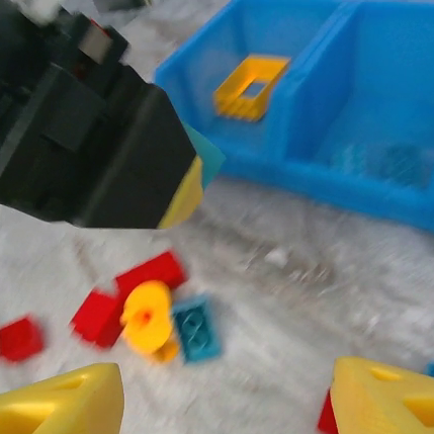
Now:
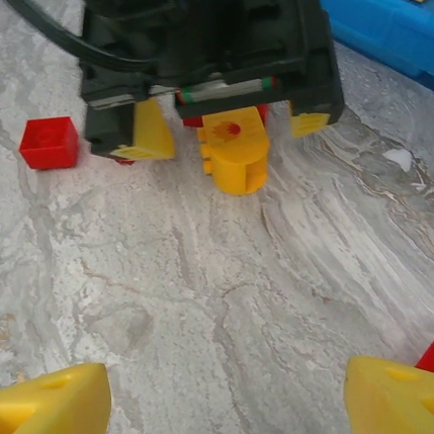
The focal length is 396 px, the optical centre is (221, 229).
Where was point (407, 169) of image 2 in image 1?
[283, 265]
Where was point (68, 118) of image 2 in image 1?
[26, 313]
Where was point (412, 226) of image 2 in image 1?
[298, 308]
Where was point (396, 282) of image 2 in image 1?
[298, 357]
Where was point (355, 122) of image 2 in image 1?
[238, 240]
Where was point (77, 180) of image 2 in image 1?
[50, 361]
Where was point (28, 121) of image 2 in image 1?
out of view
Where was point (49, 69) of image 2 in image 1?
out of view
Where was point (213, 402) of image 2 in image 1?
out of view
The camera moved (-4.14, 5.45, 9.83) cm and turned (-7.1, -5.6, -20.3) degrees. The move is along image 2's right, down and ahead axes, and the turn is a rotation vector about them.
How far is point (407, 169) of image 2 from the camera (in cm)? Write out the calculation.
In image 1: (283, 265)
Lens distortion: small
Corrected for the turn = (283, 265) rotated by (7.1, 5.6, 20.3) degrees = (314, 243)
Disparity in x = 314 - 407 = -93 px
Pixels from centre = 314 - 221 = 93 px
Depth = (focal length × move right - pixels from centre × move ahead) / disparity = (396 × (-4.14) - 93 × 9.83) / (-93) = (-1639.44 - 914.19) / (-93) = -2553.63 / (-93) = 27.5 cm
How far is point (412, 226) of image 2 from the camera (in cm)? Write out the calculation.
In image 1: (298, 308)
Lens distortion: small
Corrected for the turn = (298, 308) rotated by (7.1, 5.6, 20.3) degrees = (312, 288)
Disparity in x = 312 - 412 = -100 px
Pixels from centre = 312 - 221 = 91 px
Depth = (focal length × move right - pixels from centre × move ahead) / disparity = (396 × (-4.14) - 91 × 9.83) / (-100) = (-1639.44 - 894.53) / (-100) = -2533.97 / (-100) = 25.3 cm
